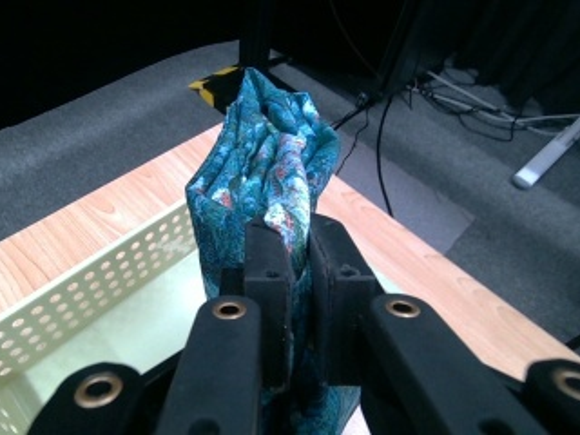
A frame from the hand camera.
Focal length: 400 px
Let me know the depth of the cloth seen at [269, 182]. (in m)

0.11 m.

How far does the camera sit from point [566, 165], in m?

1.70 m.

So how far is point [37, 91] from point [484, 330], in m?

1.33 m.

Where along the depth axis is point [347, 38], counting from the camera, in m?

1.51 m.

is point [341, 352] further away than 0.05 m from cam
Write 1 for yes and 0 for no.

1

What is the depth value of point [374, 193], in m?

1.43 m.

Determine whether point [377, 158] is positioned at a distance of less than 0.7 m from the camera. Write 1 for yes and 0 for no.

0

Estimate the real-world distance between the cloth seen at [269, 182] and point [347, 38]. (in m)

1.56 m.

